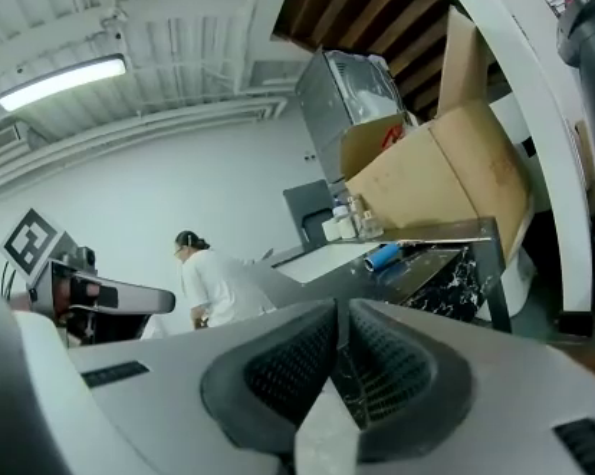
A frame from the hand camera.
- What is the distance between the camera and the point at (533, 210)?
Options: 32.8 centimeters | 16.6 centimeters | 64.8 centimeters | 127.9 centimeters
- 64.8 centimeters
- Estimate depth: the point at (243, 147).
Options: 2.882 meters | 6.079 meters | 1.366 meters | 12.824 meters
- 2.882 meters
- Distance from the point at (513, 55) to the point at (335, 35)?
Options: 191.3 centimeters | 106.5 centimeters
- 191.3 centimeters
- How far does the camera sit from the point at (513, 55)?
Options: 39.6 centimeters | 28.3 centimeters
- 28.3 centimeters
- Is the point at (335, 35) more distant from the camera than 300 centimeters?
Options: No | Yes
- No
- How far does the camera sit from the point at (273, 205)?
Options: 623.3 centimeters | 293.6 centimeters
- 293.6 centimeters
